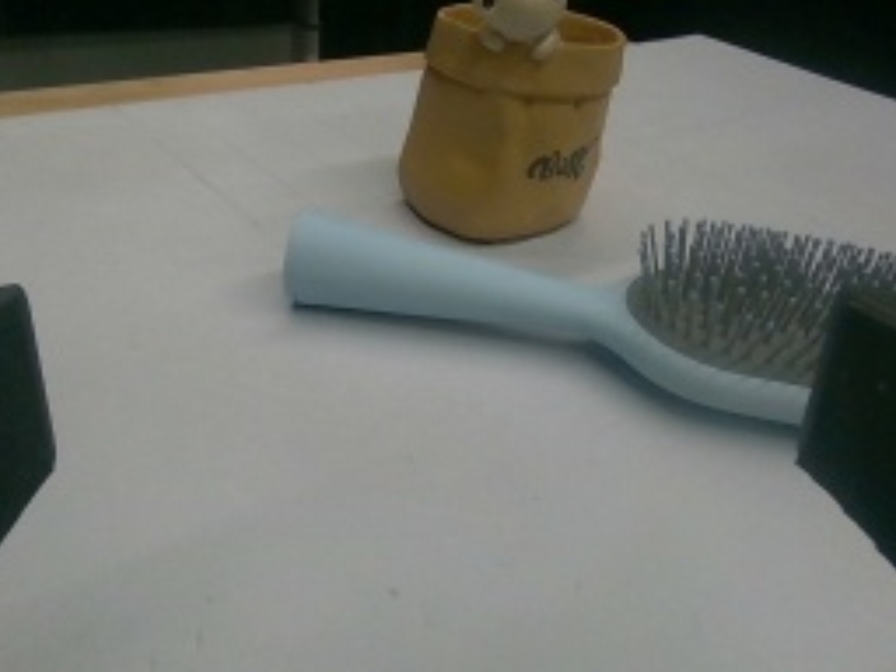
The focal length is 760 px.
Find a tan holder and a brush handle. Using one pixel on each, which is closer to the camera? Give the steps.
Tan holder: at (498, 159), depth ≈ 28.5 cm
Brush handle: at (358, 267), depth ≈ 24.2 cm
Depths: 24.2 < 28.5
Answer: brush handle
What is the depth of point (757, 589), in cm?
17.9
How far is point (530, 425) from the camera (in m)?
0.219
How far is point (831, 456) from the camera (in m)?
0.088
